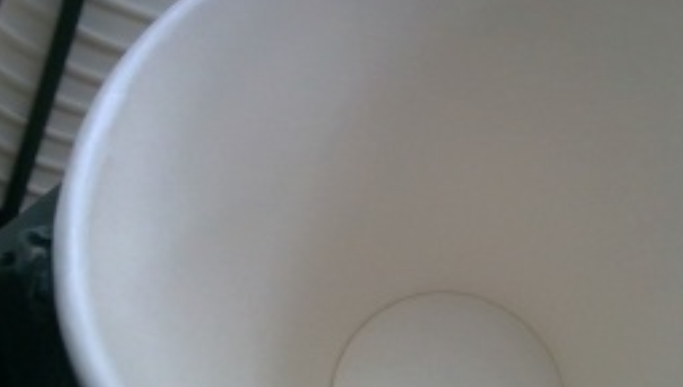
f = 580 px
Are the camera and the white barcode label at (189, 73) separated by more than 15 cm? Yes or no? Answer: I don't see the white barcode label anywhere in the frame.
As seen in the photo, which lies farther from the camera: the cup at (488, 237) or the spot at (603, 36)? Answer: When the cup at (488, 237) and the spot at (603, 36) are compared by camera distance, the farther is the cup at (488, 237).
